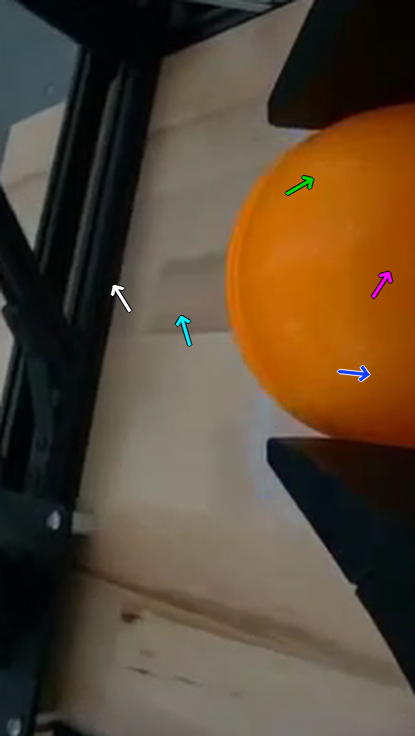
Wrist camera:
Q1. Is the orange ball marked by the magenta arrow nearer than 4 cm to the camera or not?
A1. no

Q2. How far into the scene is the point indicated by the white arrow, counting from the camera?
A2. 42.4 cm

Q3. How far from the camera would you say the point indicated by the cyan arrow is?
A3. 37.9 cm

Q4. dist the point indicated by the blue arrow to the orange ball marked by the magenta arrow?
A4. 1.4 cm

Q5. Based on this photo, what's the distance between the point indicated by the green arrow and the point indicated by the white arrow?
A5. 34.1 cm

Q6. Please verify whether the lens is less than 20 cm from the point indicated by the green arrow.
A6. yes

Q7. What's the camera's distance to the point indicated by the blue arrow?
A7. 9.1 cm

